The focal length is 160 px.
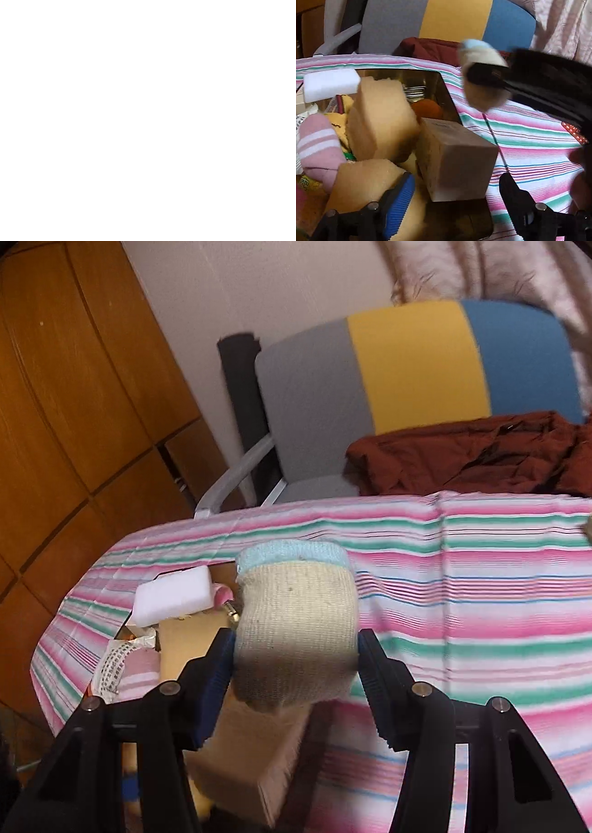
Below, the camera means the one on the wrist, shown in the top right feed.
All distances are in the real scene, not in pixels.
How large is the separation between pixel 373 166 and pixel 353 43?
107.4 cm

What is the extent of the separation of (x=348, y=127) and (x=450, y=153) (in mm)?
132

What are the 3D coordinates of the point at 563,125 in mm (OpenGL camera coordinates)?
(392, -9, -406)

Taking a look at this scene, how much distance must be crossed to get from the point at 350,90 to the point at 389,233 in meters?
0.21

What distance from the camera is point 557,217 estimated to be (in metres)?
0.06

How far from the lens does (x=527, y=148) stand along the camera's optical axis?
0.28 meters

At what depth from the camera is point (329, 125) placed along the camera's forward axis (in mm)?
140

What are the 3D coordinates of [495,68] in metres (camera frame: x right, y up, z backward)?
(0.037, 0.039, -0.105)

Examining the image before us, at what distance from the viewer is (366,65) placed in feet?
1.17

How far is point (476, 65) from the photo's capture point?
4.87 inches

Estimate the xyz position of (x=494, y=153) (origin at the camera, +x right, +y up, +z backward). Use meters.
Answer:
(0.038, -0.025, -0.110)

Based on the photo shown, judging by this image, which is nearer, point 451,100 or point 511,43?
point 451,100

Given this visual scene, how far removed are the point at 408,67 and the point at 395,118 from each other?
0.912 ft

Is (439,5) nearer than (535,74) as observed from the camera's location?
No

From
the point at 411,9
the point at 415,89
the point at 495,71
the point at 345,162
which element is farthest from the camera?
the point at 411,9

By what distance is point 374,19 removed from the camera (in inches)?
28.63

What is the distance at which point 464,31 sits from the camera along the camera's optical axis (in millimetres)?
829

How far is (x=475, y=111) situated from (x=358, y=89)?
0.763ft

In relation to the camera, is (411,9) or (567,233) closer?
(567,233)

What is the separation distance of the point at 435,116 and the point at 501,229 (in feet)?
0.58

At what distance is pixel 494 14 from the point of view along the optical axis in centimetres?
78.4

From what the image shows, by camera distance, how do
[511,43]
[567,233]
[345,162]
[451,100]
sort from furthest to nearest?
[511,43], [451,100], [345,162], [567,233]

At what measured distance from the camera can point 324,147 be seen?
0.12 meters
